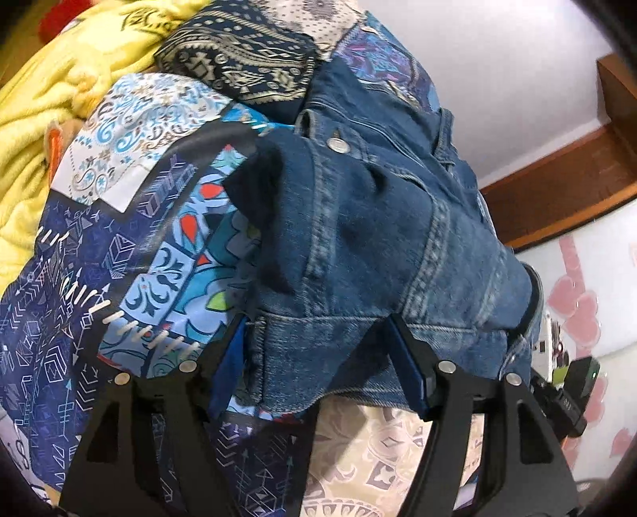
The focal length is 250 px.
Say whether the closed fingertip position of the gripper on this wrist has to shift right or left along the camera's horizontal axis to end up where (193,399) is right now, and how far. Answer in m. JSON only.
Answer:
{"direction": "left", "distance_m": 0.038}

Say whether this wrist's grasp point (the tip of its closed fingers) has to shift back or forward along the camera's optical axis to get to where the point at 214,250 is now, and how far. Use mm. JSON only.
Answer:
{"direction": "forward", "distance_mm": 26}

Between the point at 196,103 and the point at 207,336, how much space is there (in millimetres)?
200

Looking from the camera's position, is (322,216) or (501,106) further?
(501,106)

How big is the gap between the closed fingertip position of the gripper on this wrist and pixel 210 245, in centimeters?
8.9

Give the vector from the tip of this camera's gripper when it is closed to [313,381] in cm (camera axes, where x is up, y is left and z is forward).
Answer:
(-2.4, 0.3, -2.5)

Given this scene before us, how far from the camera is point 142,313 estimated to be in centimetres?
11.0

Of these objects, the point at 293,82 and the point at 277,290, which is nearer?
the point at 277,290

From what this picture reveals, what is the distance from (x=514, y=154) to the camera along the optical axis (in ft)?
5.051

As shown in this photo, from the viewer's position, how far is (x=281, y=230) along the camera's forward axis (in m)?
0.097

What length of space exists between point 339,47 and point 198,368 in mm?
601

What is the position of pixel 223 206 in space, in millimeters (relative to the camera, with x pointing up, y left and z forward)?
(37, 72, 169)

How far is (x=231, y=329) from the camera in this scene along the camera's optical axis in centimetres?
9.2

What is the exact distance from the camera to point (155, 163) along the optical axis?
0.459ft

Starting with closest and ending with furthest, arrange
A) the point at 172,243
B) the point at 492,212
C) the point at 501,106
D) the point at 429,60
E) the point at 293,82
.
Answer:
the point at 172,243, the point at 293,82, the point at 429,60, the point at 501,106, the point at 492,212

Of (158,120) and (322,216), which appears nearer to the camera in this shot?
(322,216)

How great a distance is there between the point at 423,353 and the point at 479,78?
73.16 inches

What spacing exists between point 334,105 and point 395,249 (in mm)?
178

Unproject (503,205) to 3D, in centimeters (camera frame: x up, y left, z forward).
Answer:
(45.7, -162.4, 168.5)

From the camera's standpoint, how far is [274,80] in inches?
8.27

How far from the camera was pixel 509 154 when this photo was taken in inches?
61.51

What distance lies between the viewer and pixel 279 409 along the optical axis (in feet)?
0.329

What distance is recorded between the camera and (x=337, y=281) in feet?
0.344

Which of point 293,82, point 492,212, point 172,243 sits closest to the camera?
point 172,243

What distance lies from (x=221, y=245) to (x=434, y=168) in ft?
0.848

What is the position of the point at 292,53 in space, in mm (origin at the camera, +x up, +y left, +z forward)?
(274, 37, 244)

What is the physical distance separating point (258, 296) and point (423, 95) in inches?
27.23
